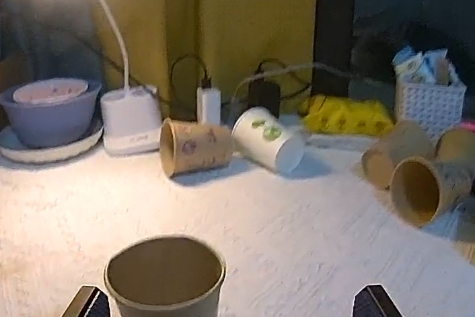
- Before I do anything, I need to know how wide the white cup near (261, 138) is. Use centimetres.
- 5.9 centimetres
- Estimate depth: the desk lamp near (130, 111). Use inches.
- 24.3 inches
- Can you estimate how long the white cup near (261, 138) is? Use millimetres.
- 102 millimetres
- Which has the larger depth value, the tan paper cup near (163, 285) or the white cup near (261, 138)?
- the white cup
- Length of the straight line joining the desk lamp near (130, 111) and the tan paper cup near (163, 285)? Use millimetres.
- 398 millimetres
